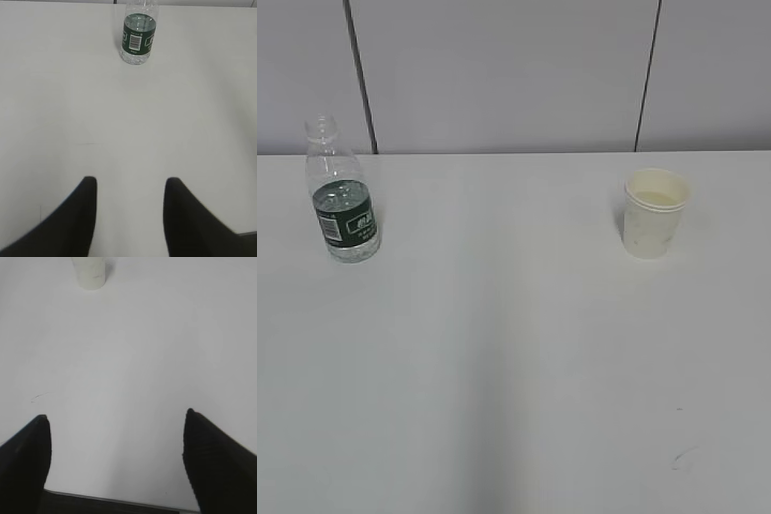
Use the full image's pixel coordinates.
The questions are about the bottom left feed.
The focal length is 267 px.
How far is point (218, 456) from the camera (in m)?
0.089
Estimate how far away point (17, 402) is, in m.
0.383
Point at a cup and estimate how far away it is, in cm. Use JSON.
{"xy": [88, 269], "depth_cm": 47.3}
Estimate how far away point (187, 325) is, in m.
0.459
